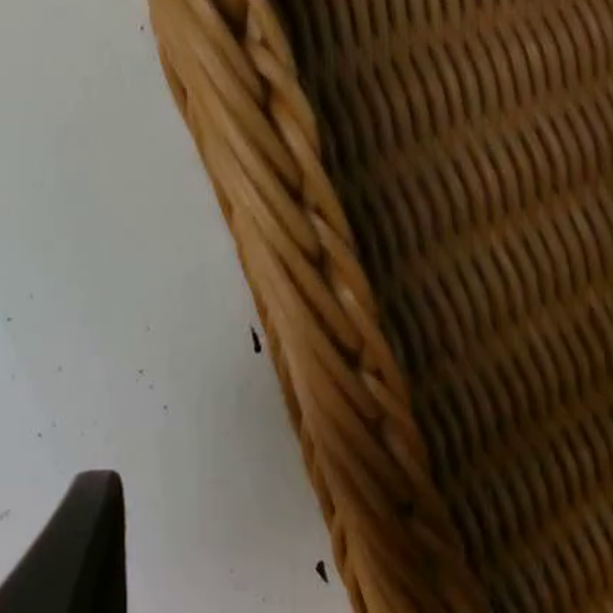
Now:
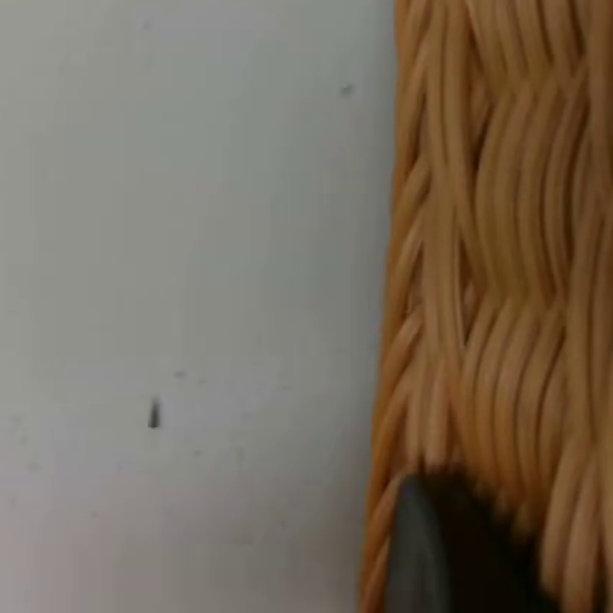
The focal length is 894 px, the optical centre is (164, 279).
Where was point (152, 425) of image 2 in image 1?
[252, 348]
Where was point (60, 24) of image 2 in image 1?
[83, 45]
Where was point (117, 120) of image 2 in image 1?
[151, 108]
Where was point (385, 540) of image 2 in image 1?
on the gripper
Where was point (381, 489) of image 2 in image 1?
on the gripper
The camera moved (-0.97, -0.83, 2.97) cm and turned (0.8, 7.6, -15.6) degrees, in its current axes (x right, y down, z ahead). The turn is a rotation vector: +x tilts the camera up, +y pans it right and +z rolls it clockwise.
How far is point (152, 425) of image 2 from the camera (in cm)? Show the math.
Same point in image 1: (252, 348)
Lens distortion: small
With the camera's turn undone = (252, 348) rotated by (-0.8, -7.6, 15.6) degrees = (111, 365)
Disparity in y = 365 - 425 = -60 px
Pixels from centre = 365 - 279 = 86 px
Depth = (focal length × move down - pixels from centre × move ahead) / disparity = (894 × (-0.83) - 86 × 2.97) / (-60) = (-742.02 - 255.42) / (-60) = -997.44 / (-60) = 16.6 cm
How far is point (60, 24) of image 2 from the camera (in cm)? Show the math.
Same point in image 1: (83, 45)
Lens distortion: small
With the camera's turn undone = (83, 45) rotated by (-0.8, -7.6, 15.6) degrees = (29, 25)
Disparity in x = 29 - 60 = -31 px
Pixels from centre = 29 - 164 = -135 px
Depth = (focal length × move right - pixels from centre × move ahead) / disparity = (894 × (-0.97) - (-135) × 2.97) / (-31) = (-867.18 - (-400.95)) / (-31) = -466.23 / (-31) = 15.0 cm
